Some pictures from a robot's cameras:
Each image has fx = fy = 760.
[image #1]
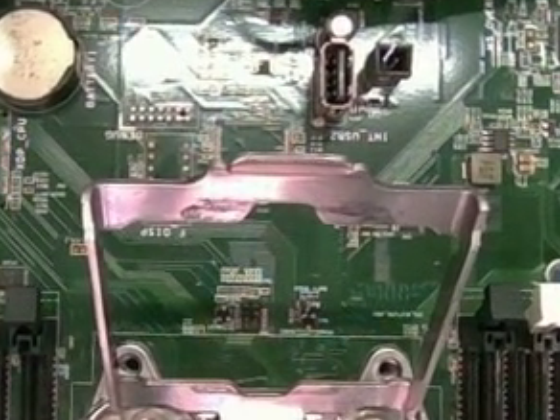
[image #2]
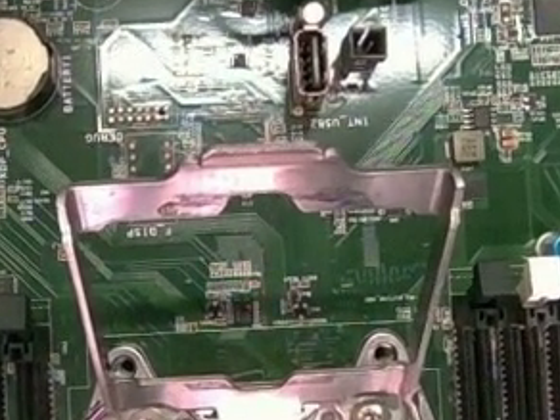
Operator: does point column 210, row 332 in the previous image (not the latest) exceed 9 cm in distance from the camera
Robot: Yep.
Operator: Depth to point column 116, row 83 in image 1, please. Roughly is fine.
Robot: 17 cm.
